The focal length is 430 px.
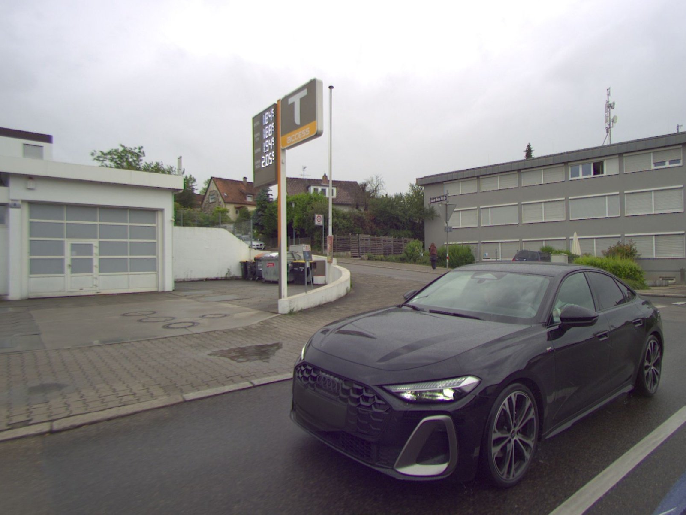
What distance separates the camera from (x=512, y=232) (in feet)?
124

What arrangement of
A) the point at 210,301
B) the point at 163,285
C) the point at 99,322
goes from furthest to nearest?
1. the point at 163,285
2. the point at 210,301
3. the point at 99,322

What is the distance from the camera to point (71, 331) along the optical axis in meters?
8.37

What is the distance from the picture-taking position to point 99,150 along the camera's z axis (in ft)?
189

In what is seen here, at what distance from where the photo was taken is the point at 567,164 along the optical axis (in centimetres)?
3464

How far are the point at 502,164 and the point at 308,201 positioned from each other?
17936 millimetres

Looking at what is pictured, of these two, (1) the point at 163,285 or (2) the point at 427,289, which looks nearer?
(2) the point at 427,289

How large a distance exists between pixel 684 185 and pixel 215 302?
1307 inches

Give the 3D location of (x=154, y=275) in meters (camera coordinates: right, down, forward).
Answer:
(-7.48, 0.69, 17.33)

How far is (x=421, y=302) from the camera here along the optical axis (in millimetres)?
4646

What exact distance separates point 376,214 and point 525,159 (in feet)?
48.4

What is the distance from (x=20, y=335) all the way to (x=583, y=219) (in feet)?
120

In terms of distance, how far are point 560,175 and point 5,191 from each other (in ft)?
119

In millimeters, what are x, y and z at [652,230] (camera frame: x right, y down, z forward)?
(23037, -1953, 30478)

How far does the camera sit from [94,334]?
314 inches

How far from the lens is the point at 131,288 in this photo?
1684cm

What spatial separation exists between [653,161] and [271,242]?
33.8 metres

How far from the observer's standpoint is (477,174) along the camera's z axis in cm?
4026

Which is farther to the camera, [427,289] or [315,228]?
[315,228]

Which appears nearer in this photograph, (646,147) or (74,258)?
(74,258)

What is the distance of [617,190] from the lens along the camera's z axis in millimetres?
31933

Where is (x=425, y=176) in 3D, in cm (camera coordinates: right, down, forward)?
(868, -810, 4380)

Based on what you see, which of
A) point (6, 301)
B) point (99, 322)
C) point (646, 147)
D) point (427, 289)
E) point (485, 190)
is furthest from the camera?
point (485, 190)
